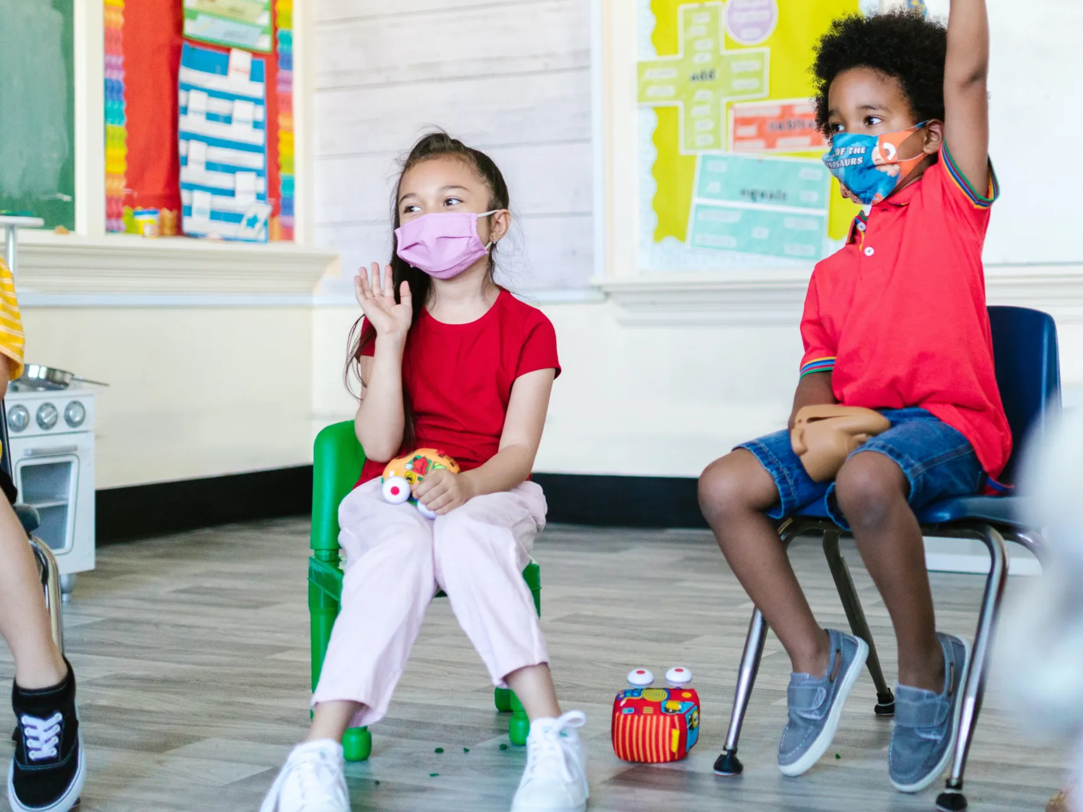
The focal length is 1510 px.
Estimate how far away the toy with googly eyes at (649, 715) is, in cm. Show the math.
Opposite edges: (644, 668), (644, 763)
True size ≈ 12.6 cm
Apparent size = 763 − 668 = 95 px
Depth = focal length × true size ÷ apparent size = 1510 × 12.6 ÷ 95 = 200.3 cm
